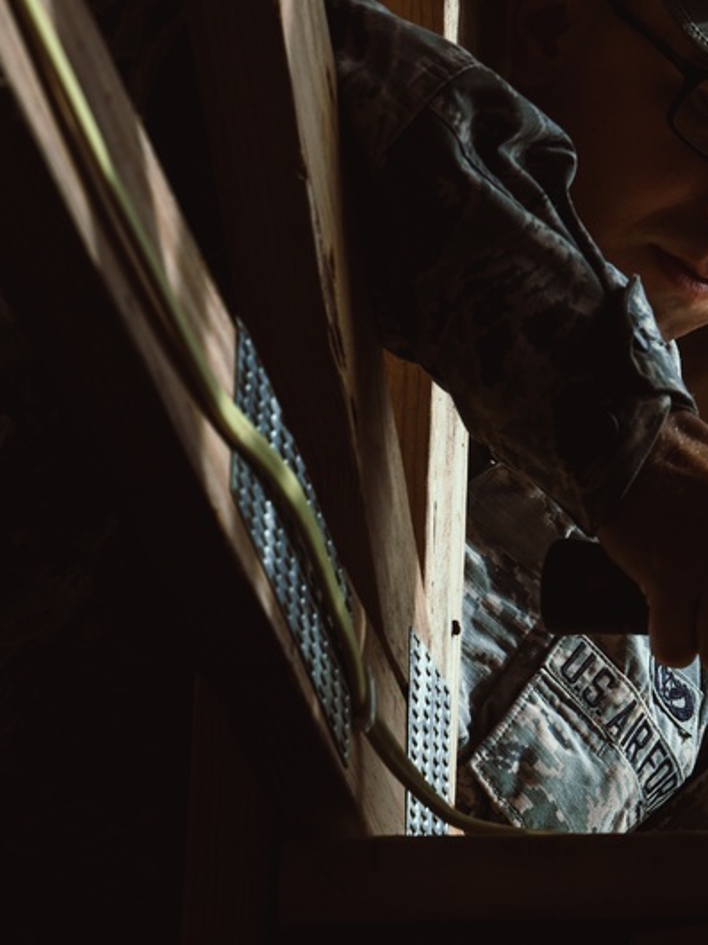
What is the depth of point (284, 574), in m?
1.667
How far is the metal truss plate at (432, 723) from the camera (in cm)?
185.3
